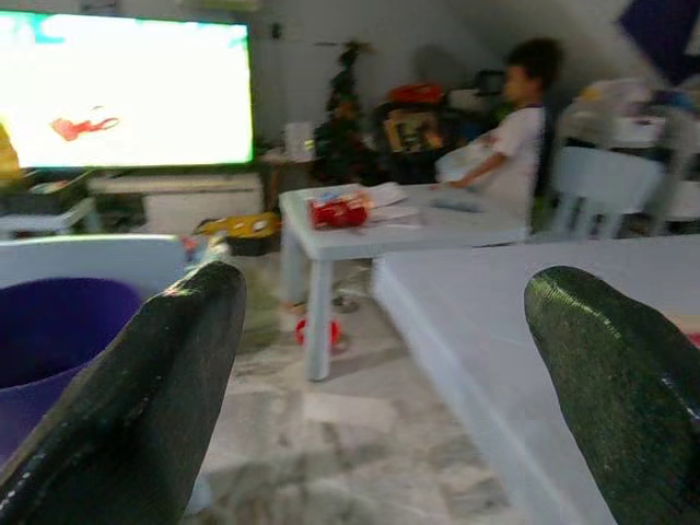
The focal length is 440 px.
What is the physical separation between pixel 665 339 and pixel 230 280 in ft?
0.250

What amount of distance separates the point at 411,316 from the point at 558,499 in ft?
0.652

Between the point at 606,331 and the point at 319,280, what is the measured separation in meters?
1.184

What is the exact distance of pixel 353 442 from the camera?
1.197 metres

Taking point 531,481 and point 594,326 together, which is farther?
point 531,481

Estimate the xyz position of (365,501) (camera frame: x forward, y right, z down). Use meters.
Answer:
(1.044, 0.043, 0.577)

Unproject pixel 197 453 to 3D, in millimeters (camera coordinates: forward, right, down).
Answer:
(77, -26, 34)

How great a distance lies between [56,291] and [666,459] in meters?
0.941

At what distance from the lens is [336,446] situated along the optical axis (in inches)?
46.65

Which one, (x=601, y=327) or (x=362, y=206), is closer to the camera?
(x=601, y=327)

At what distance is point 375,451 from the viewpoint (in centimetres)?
117.4

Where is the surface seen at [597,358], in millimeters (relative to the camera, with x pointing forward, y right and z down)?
(76, 43, 17)

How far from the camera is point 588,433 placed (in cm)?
7.8

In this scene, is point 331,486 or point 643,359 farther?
point 331,486

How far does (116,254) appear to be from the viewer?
844 millimetres

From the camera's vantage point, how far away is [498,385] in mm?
329

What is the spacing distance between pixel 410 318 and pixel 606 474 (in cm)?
34.7

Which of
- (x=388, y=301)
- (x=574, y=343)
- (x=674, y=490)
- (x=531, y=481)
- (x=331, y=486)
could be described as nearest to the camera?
(x=674, y=490)

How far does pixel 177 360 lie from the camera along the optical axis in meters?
0.064

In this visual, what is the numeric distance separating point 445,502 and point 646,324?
3.762ft

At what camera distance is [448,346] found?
1.213 ft

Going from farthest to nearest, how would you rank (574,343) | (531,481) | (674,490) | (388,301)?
(388,301) > (531,481) > (574,343) > (674,490)

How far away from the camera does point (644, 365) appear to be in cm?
6.6
